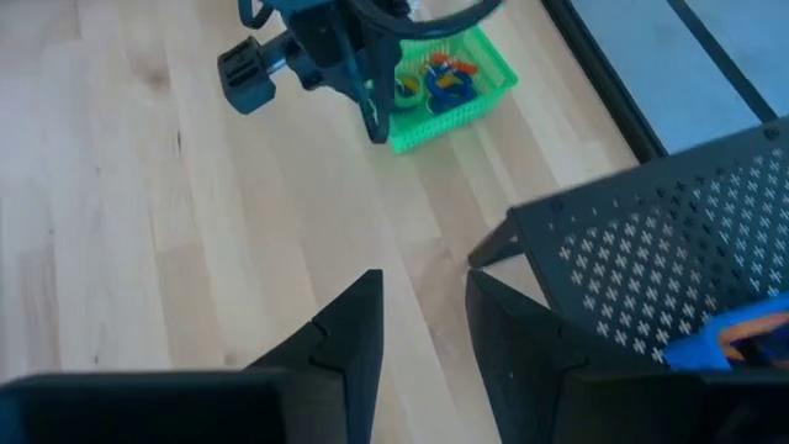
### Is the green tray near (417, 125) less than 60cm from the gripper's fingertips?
Yes

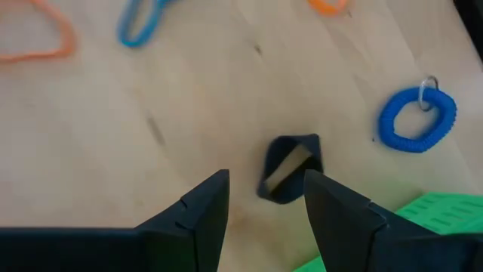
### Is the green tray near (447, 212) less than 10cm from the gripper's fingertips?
No

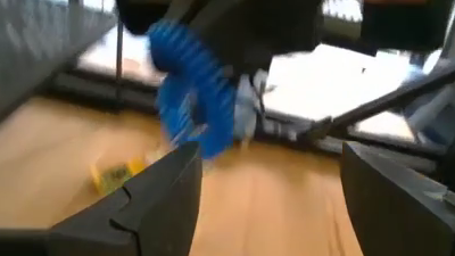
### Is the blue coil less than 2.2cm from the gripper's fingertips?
No

